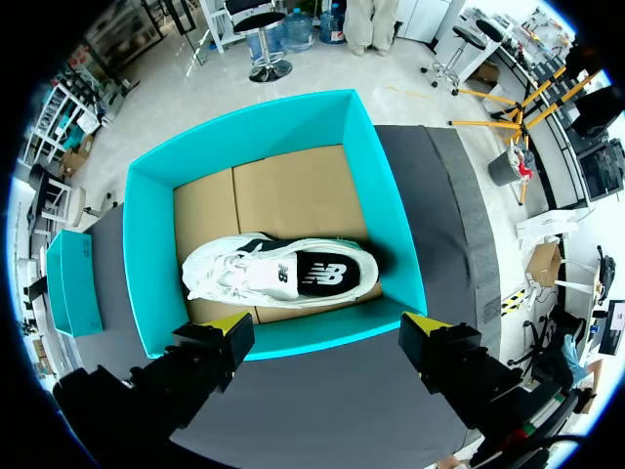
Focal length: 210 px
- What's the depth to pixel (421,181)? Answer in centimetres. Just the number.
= 35.9
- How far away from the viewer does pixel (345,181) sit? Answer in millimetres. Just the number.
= 344
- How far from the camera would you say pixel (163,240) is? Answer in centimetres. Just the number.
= 28.0
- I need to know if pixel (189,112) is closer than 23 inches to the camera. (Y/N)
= N
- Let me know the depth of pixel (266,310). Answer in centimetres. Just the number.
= 31.3
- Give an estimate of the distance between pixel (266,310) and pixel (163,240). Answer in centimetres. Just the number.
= 22.5
